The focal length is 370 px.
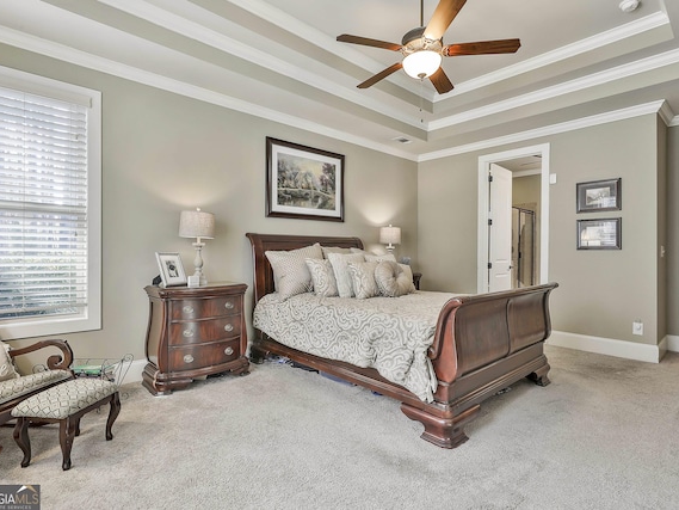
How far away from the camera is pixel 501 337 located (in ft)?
8.63

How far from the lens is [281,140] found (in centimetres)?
422

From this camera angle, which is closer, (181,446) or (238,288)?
(181,446)

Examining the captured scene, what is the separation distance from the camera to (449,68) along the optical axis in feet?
13.2

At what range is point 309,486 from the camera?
1.78 metres

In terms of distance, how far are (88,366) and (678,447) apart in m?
3.96

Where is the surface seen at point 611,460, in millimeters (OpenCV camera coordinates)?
(1464, 1103, 1973)

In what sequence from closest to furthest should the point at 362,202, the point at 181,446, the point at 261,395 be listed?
the point at 181,446, the point at 261,395, the point at 362,202

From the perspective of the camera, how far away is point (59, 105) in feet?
9.48

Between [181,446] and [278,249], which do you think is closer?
[181,446]

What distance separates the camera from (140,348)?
329 centimetres

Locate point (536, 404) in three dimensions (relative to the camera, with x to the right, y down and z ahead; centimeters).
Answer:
(146, 110, 273)

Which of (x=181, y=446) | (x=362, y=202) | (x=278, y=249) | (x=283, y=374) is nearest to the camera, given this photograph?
(x=181, y=446)

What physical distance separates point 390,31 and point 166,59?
198 centimetres

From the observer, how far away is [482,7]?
3.05 m

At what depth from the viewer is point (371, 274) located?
3.47 meters

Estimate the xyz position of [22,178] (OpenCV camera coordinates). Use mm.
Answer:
(-2298, -553, 2741)

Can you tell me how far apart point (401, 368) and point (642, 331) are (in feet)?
10.6

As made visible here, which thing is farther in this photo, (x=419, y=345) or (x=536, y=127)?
(x=536, y=127)

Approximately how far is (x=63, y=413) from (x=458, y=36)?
4.12 meters

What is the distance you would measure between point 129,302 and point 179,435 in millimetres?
1414

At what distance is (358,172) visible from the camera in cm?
507

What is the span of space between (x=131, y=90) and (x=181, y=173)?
2.53 ft
